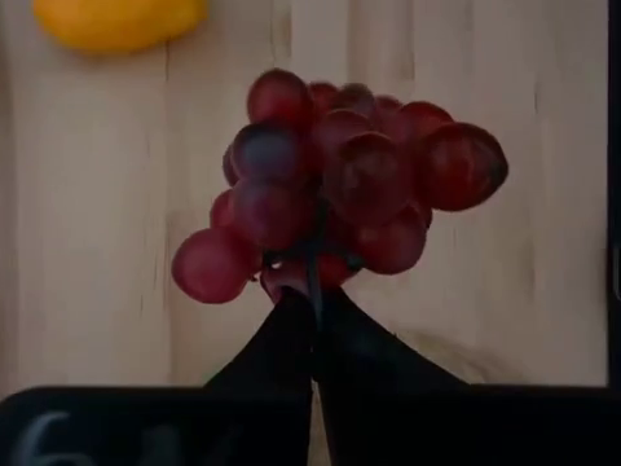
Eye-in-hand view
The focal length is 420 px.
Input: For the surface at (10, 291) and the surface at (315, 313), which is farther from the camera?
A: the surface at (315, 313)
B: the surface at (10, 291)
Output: B
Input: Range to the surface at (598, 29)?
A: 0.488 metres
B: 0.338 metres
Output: B
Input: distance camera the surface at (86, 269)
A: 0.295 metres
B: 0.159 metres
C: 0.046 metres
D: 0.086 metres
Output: A
